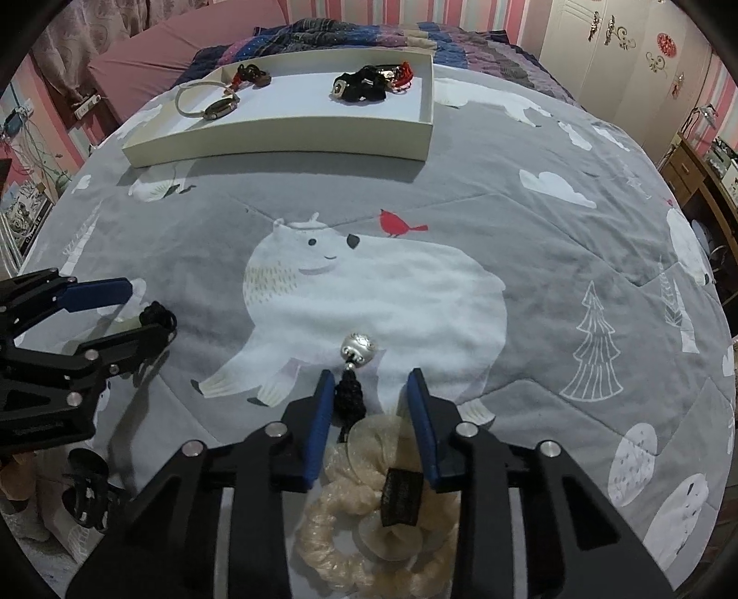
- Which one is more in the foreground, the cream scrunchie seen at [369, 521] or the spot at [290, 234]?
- The cream scrunchie seen at [369, 521]
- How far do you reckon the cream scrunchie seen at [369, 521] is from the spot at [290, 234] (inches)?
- 6.1 inches
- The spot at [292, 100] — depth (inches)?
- 10.0 inches
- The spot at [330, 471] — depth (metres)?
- 0.103 metres
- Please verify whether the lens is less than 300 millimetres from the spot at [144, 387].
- Yes
